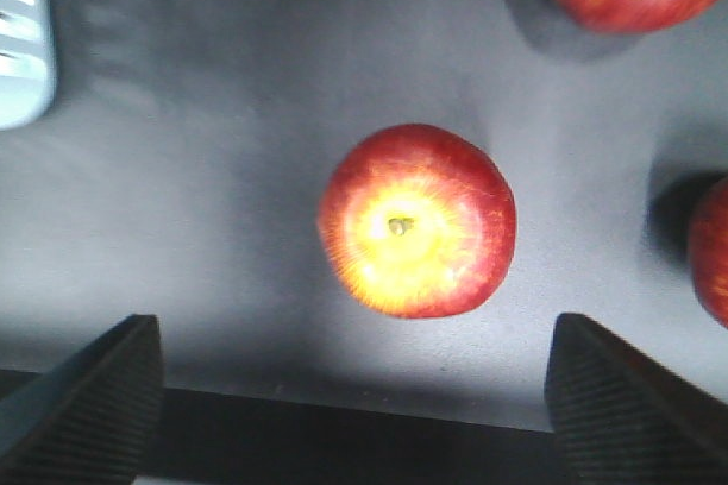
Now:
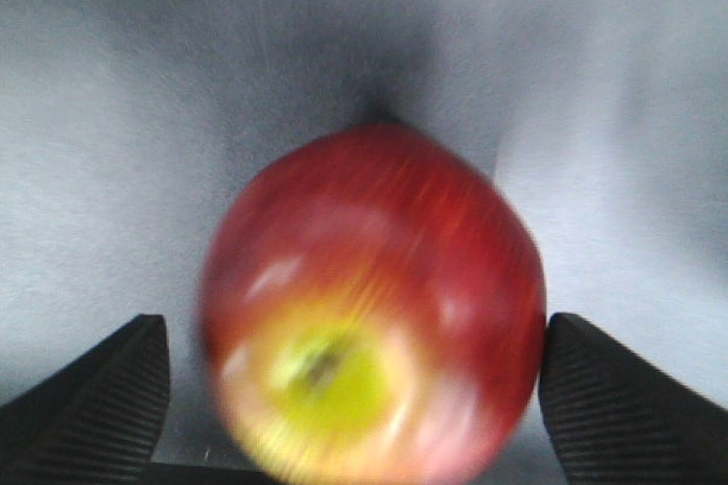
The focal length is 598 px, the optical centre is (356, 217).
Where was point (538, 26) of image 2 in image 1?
[493, 85]
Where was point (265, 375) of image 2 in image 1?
[347, 226]
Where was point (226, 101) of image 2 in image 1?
[309, 128]
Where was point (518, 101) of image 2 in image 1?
[484, 128]
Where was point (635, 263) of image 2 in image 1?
[564, 232]
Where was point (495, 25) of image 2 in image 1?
[469, 84]
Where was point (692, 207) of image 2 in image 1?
[595, 194]
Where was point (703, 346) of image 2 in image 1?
[615, 292]
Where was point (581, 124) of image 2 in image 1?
[522, 142]
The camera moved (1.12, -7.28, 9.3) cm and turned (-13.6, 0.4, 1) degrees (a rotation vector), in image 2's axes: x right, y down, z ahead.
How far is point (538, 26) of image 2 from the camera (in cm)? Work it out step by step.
Match in image 1: (493, 85)
Lens distortion: small
Without the rotation = (493, 85) rotated by (13.6, -0.4, -1) degrees = (497, -78)
Parallax in y = -78 - 26 = -104 px
Pixels from centre = -78 - 217 = -295 px
Depth = (focal length · move down - pixels from centre · move ahead) / parallax = (598 · (-7.28) - (-295) · 9.3) / (-104) = (-4353.44 - (-2743.5)) / (-104) = -1609.94 / (-104) = 15.5 cm
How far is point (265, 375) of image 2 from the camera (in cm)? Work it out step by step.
Match in image 1: (347, 226)
Lens distortion: small
Without the rotation = (347, 226) rotated by (13.6, -0.4, -1) degrees = (341, 82)
Parallax in y = 82 - 375 = -293 px
Pixels from centre = 82 - 217 = -135 px
Depth = (focal length · move down - pixels from centre · move ahead) / parallax = (598 · (-7.28) - (-135) · 9.3) / (-293) = (-4353.44 - (-1255.5)) / (-293) = -3097.94 / (-293) = 10.6 cm
